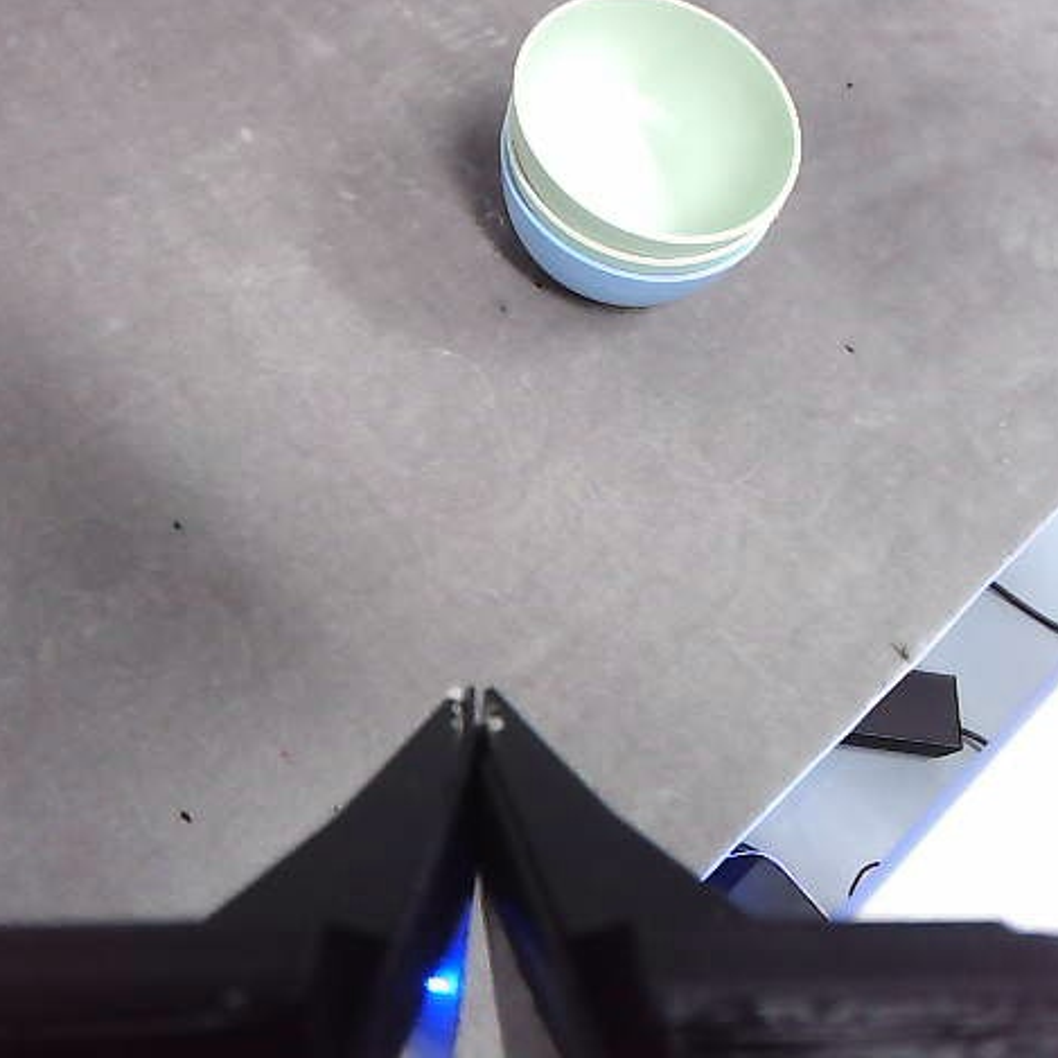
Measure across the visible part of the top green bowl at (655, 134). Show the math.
True size ≈ 14.0 cm
Edge pixels: (515, 124), (797, 124)
Size in the image = 797 − 515 = 282 px
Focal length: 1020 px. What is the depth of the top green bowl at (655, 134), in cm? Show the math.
Distance = focal length × true size / size in the image = 1020 × 14.0 / 282 = 50.6 cm
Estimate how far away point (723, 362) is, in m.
0.53
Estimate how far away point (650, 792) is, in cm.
43.4
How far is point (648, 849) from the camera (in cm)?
9.0
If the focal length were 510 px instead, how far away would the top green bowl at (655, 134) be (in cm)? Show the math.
Distance = focal length × true size / size in the image = 510 × 14.0 / 282 = 25.3 cm
